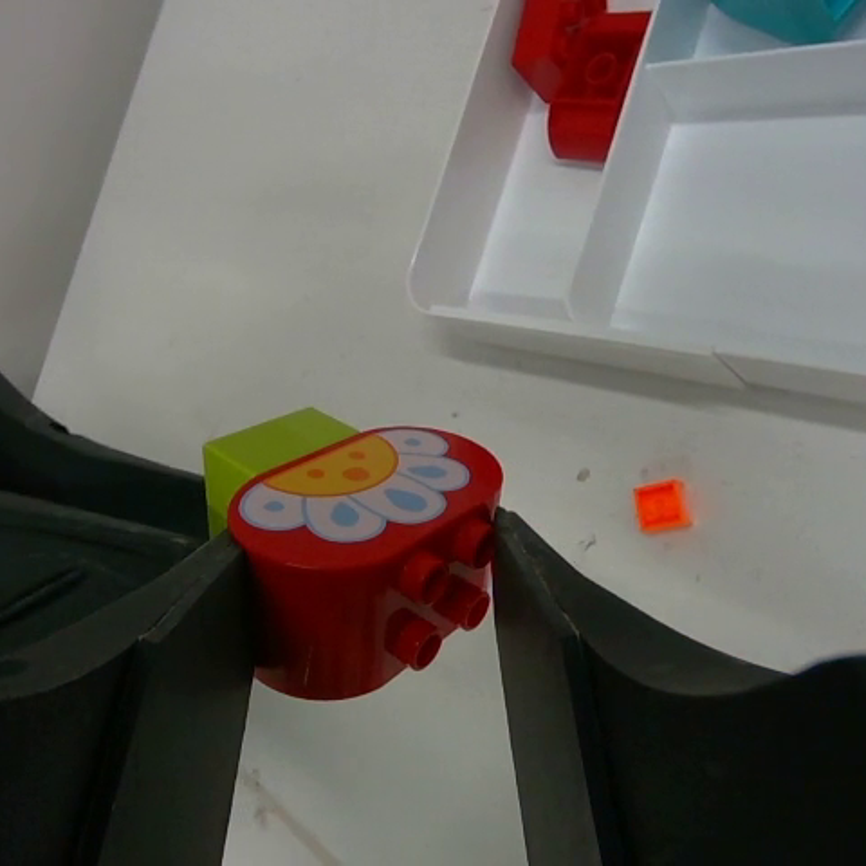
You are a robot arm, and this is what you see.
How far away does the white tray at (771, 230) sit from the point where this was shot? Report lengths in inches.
9.8 inches

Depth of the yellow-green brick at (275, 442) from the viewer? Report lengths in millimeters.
163 millimeters

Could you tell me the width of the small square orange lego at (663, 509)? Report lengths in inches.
0.7 inches

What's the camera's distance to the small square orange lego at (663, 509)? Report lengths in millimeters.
253 millimeters

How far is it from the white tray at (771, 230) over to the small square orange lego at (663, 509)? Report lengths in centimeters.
10.6 centimeters

